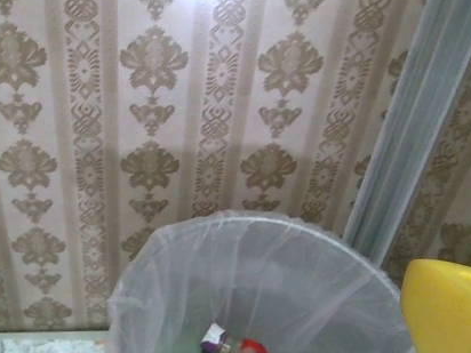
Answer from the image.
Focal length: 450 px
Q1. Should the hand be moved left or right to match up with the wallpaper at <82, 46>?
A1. Aligning the TCP with the wallpaper at <82, 46> requires a shift to the left.

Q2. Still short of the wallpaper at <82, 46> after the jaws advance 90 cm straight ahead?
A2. no

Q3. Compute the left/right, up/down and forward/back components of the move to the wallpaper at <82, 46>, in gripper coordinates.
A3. In the end effector's own frame, reaching the wallpaper at <82, 46> takes a move of 9.0 cm left, 5.3 cm down and 35.8 cm forward.

